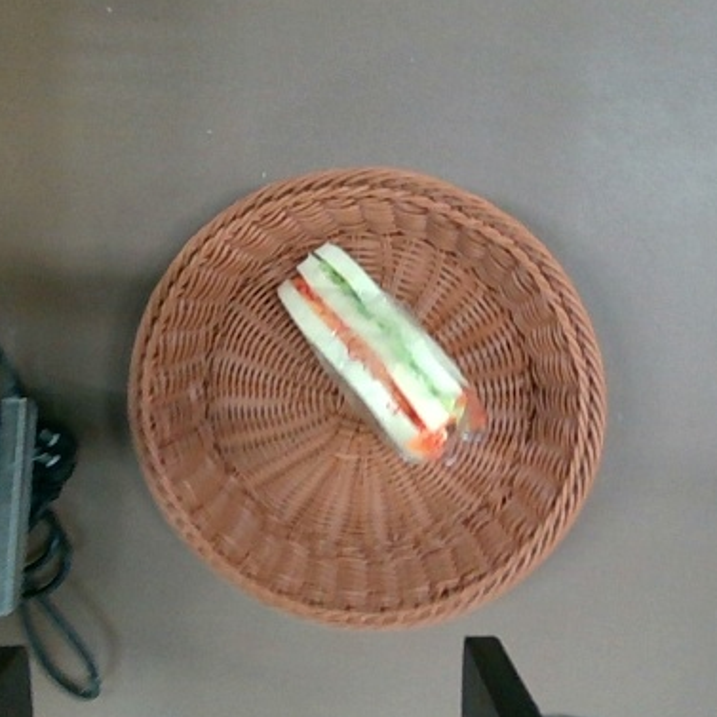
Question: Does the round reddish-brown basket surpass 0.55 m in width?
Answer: No

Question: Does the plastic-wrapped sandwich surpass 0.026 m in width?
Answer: Yes

